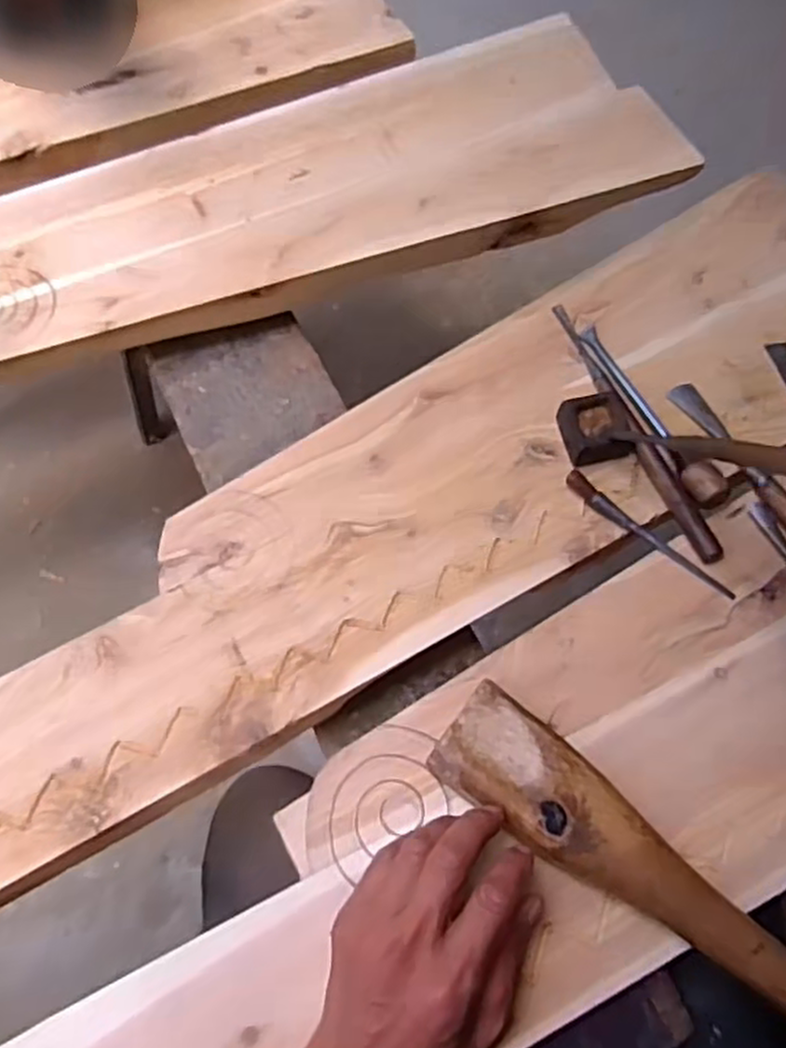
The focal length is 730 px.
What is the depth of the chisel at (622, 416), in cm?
58.4
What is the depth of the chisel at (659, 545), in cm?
54.6
